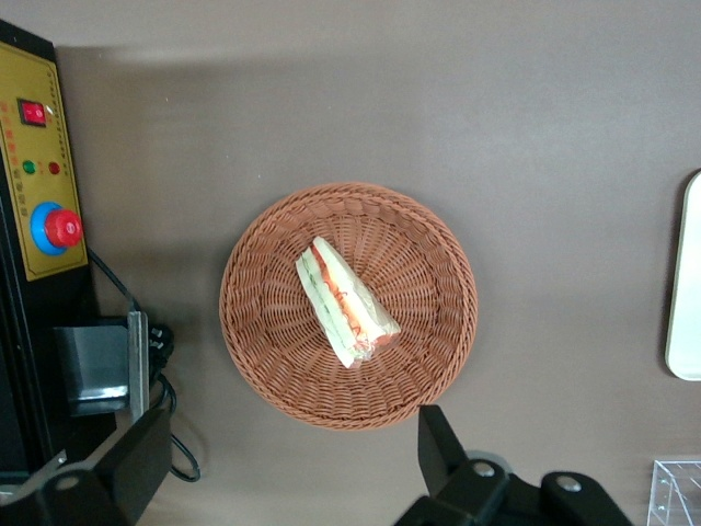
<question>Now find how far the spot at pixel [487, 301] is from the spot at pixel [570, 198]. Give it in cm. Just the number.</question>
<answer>15.6</answer>
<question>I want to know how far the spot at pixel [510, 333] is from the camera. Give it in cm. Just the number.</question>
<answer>53.8</answer>
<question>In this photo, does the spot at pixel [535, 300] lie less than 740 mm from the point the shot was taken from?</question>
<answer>yep</answer>
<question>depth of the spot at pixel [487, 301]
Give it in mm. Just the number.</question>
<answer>531</answer>
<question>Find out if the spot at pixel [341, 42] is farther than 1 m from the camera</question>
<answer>nope</answer>
